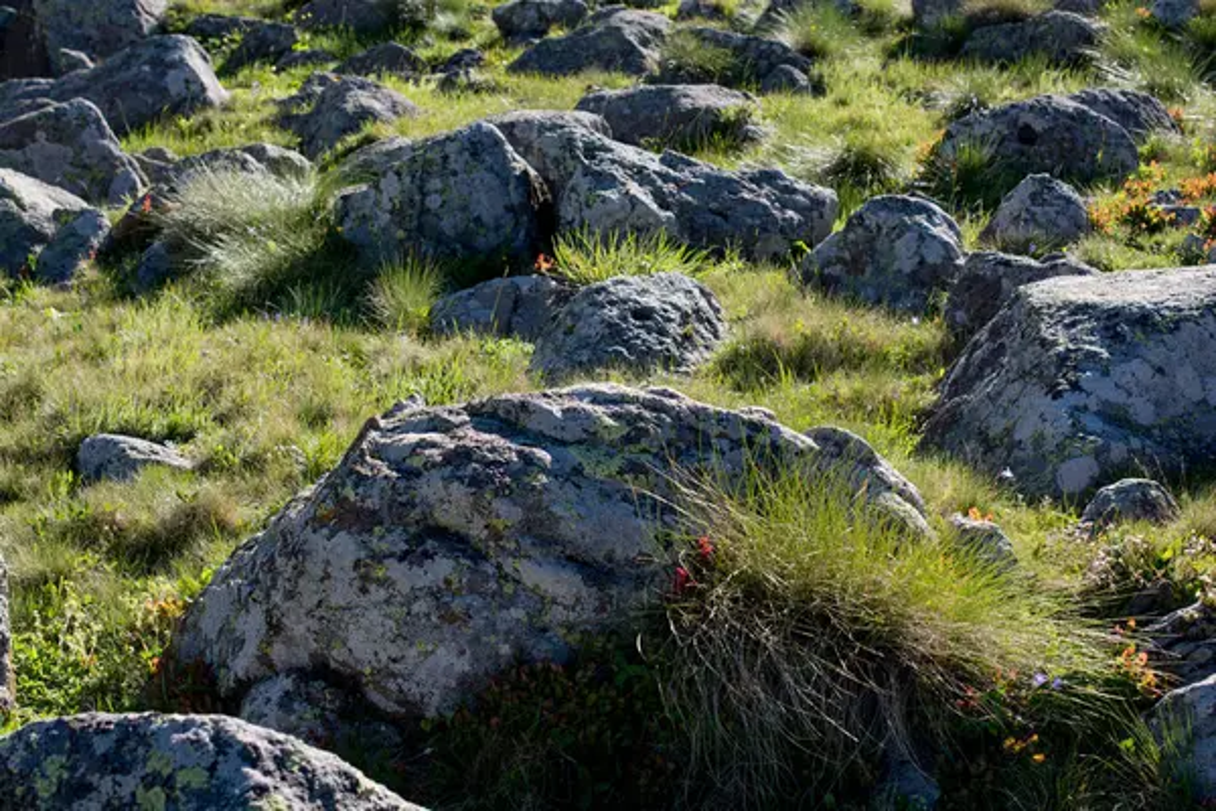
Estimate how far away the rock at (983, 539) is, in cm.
559.0
